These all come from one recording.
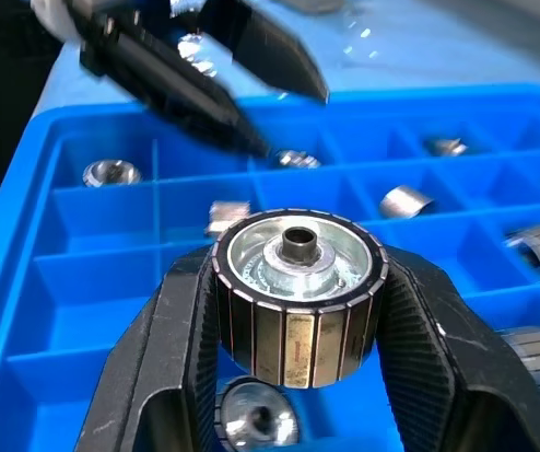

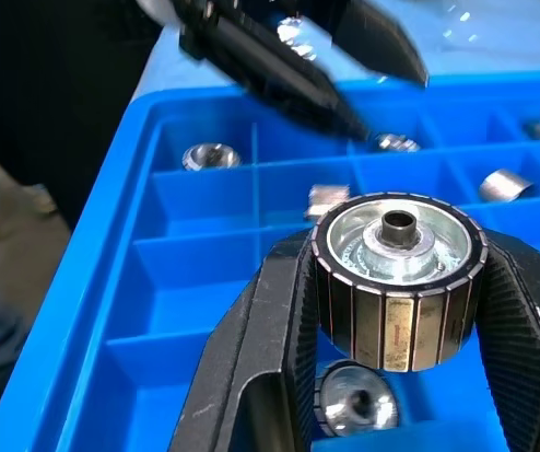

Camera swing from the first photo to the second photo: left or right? Left
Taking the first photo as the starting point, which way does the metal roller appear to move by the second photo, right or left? Right
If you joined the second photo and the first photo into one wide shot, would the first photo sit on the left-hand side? No
